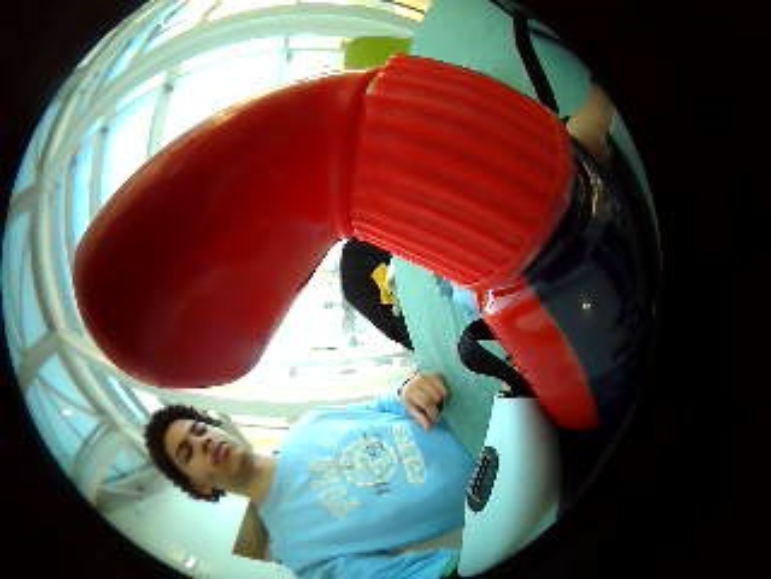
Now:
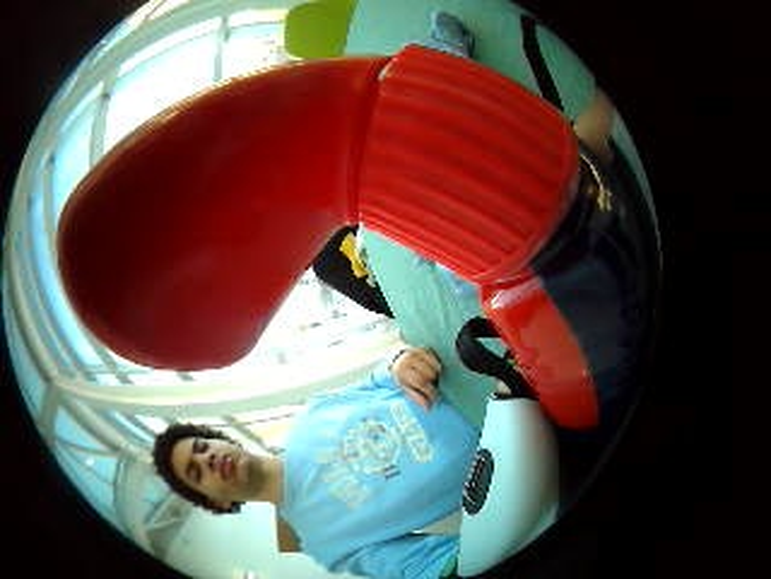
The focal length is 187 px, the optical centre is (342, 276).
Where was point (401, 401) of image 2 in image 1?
[404, 423]
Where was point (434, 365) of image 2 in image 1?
[441, 389]
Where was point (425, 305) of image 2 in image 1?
[440, 333]
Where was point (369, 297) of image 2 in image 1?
[392, 327]
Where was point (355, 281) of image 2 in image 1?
[380, 309]
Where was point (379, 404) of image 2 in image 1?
[382, 423]
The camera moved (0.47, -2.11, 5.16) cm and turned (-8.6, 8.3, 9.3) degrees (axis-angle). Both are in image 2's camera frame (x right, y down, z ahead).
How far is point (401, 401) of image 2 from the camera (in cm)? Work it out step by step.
In image 1: (404, 423)
Lens distortion: too large to triangulate
Estimated depth: about 36.8 cm
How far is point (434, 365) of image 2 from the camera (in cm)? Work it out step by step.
In image 1: (441, 389)
Lens distortion: too large to triangulate
Estimated depth: about 27.9 cm
